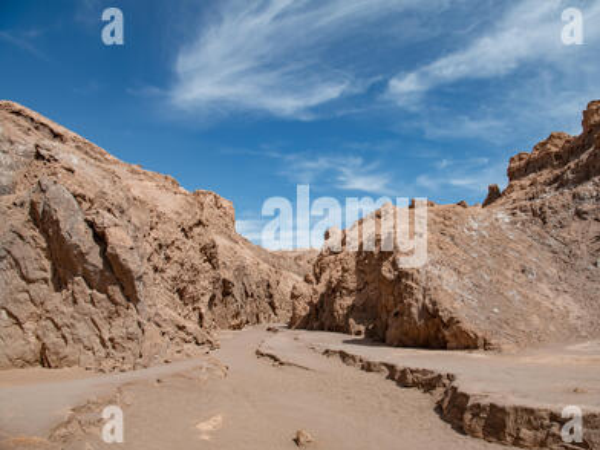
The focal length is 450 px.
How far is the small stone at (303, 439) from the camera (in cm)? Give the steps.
Opposite edges: (292, 439), (313, 439)
Actual span ≈ 33.6 cm
Span in pixels = 313 - 292 = 21 px
Distance from the camera = focal length × actual span / span in pixels = 450 × 33.6 / 21 = 720.0 cm
